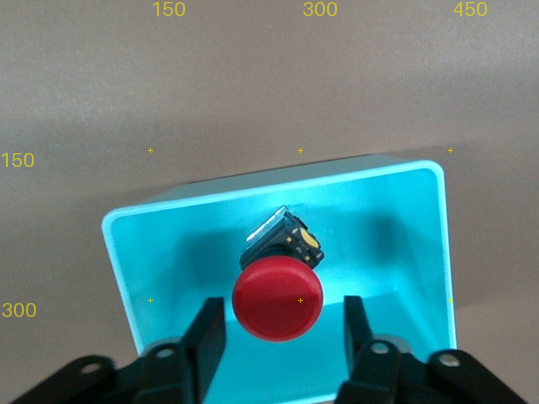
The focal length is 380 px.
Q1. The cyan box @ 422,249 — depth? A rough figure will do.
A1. 19 cm

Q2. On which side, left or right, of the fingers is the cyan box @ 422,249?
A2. right

